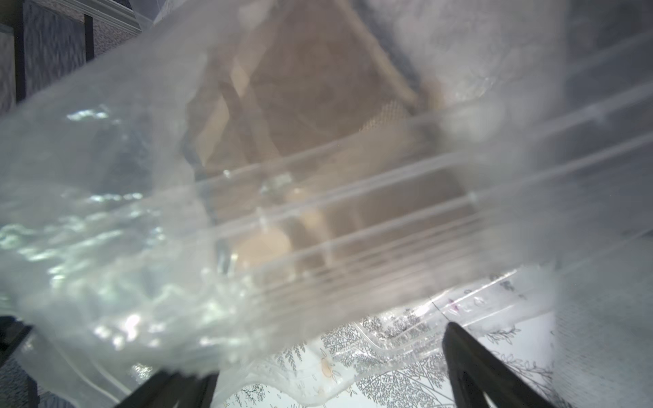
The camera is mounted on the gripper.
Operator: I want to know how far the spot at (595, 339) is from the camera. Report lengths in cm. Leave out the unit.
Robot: 10.8
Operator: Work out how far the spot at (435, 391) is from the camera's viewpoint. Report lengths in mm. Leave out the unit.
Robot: 154
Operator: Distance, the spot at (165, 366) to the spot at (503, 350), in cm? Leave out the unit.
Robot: 30.4
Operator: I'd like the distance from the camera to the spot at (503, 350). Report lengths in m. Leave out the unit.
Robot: 0.130
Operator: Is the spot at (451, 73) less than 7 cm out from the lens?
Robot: No.
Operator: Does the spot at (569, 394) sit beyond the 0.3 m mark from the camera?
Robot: No.
